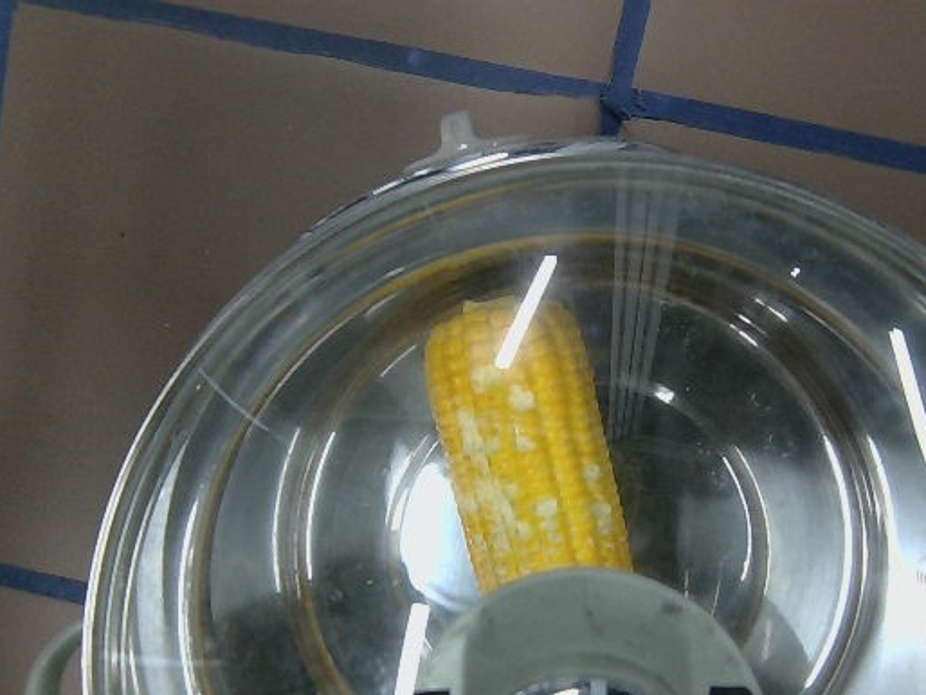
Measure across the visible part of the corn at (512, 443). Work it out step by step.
Actual span ≈ 4.7 cm
Opposite edges: (446, 458), (600, 425)
Span in the image = √((600 - 446)² + (458 - 425)²) = 157 px
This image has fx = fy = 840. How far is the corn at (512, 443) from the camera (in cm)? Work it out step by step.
Distance = focal length · actual span / span in the image = 840 · 4.7 / 157 = 25.1 cm
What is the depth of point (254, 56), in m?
0.325
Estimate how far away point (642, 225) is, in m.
0.216
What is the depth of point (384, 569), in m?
0.290
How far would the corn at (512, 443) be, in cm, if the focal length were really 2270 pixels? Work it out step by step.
Distance = focal length · actual span / span in the image = 2270 · 4.7 / 157 = 68.0 cm
